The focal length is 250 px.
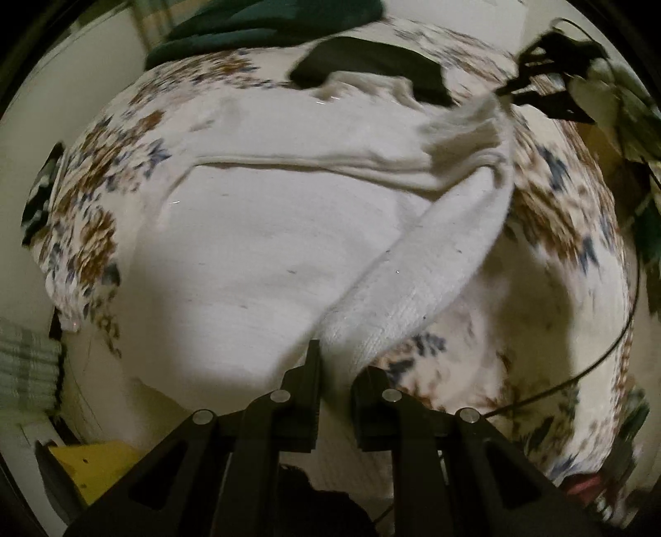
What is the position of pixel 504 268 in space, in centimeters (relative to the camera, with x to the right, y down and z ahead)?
(20.6, -1.5, 25.6)

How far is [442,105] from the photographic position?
14.11 inches

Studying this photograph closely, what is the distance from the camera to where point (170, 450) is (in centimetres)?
4.9

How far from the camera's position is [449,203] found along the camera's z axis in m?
0.159

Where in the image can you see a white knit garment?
[265, 248]

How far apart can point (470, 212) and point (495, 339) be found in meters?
0.166

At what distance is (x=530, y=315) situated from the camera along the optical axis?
0.786 ft

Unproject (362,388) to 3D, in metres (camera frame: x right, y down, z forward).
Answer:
(0.010, 0.038, 0.084)

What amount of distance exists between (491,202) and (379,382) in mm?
153

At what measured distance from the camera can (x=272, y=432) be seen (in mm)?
62

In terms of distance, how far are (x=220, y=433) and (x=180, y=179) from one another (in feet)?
1.244

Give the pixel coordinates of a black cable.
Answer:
[597, 363]

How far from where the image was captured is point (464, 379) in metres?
0.226

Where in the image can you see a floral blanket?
(558, 256)

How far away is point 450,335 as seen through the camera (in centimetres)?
24.1

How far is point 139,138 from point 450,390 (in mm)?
744

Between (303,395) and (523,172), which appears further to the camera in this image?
(523,172)

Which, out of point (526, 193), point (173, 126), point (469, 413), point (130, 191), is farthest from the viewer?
point (173, 126)

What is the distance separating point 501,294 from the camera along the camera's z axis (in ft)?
0.822

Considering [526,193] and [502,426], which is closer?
[502,426]
